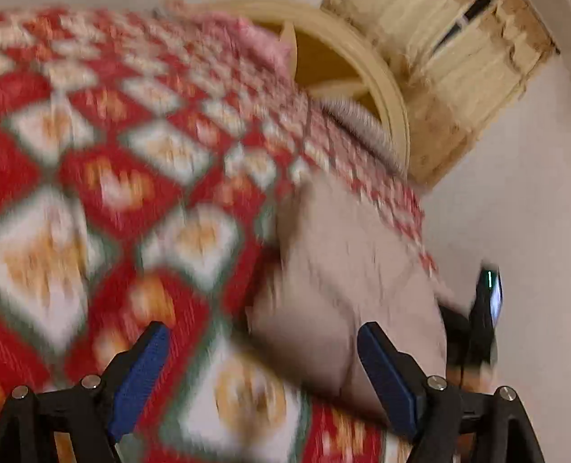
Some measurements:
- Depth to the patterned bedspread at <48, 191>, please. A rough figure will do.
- 13 cm
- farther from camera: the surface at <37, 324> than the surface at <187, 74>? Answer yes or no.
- no
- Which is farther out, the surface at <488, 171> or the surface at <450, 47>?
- the surface at <488, 171>
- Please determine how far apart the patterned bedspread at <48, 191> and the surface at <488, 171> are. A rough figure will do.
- 234 cm
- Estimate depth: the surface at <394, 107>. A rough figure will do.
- 155 cm
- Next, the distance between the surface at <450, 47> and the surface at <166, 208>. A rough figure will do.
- 201 cm
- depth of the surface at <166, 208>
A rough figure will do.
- 20 cm
